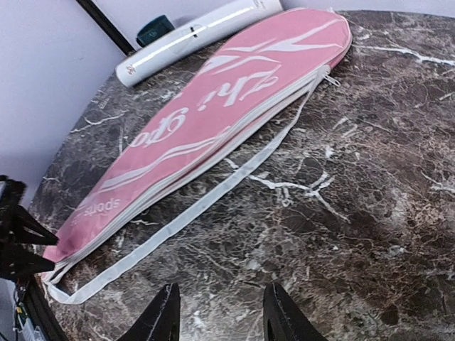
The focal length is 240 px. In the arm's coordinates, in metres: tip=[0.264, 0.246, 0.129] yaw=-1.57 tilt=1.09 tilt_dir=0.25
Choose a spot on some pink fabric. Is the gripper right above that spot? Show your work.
Pink fabric: at (269, 56)
Where the gripper would land: (284, 301)
Gap right in the image ≈ 0.032 m (measured parallel to the ground, though from here the point appears left of the landing spot)
Gap up in the image ≈ 0.311 m
Image right, in the arm's axes = (cos(yaw), sin(yaw)) = (cos(-1.57), sin(-1.57)) = (0.001, -1.000)
Image up, in the arm's axes = (-sin(yaw), cos(yaw)) = (1.000, 0.001)
Move = gap right × image right + gap up × image up = 0.032 × (0.001, -1.000) + 0.311 × (1.000, 0.001) = (0.311, -0.032) m
Goal = tip + move = (0.264, 0.246) + (0.311, -0.032) = (0.575, 0.214) m
Distance to move = √(0.311² + (-0.032)²) = 0.313 m
Lined up (within 0.02 m)? 0.313 ≥ 0.02, so no
